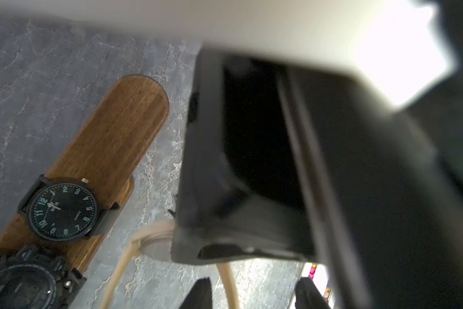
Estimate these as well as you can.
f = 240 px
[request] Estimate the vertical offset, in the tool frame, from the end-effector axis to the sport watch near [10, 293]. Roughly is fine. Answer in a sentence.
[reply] The up/down move of the end effector in its own frame that lines it up with the sport watch near [10, 293] is 5cm down.
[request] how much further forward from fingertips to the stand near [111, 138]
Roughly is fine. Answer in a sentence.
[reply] Measured along the approach axis, the fingertips are short of the stand near [111, 138] by 12cm.
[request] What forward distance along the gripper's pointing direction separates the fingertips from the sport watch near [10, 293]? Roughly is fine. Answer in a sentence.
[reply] Along the tool axis, the sport watch near [10, 293] sits beyond the tool tip by 3cm.
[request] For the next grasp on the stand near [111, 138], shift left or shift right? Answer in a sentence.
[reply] To bring the tool in line with the stand near [111, 138], nudge it left.
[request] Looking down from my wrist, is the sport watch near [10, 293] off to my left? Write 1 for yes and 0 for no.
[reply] 1
